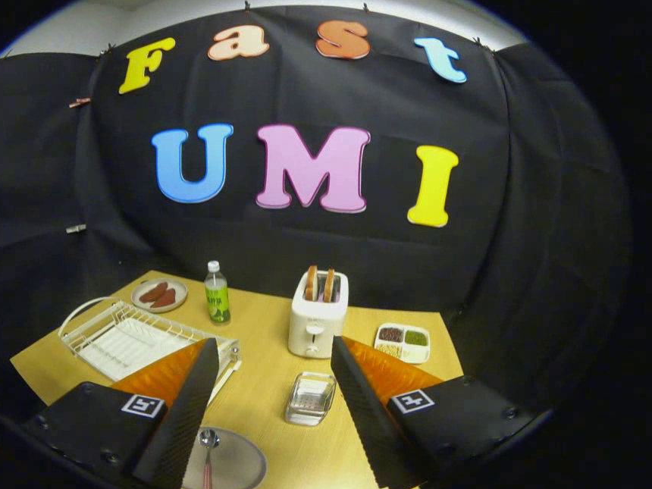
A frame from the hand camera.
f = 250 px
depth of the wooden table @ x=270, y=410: 36.7 cm
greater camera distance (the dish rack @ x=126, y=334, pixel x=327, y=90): pixel x=327, y=90
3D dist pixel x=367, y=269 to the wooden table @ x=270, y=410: 60.2 cm
